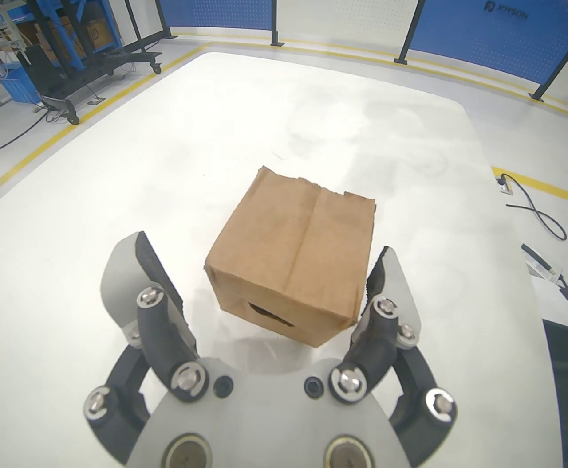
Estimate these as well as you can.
Prompt: I need the actual distance from the spot at (110, 83) to the spot at (369, 185), not the on-screen one.
Response: 269.6 cm

Prompt: How far back from the lens is the spot at (369, 185)?
Response: 25.7 cm

Prompt: For my depth test, please say which of the spot at (491, 154) and the spot at (110, 83) is the farther object.
Response: the spot at (110, 83)

Prompt: Give me the depth of the spot at (170, 365).
Response: 6.2 cm

Prompt: Measure the spot at (445, 100) to the spot at (84, 230), straight line.
Response: 65.6 cm

Prompt: I want to know how far the spot at (55, 145) is from the camera.
Response: 134.7 cm

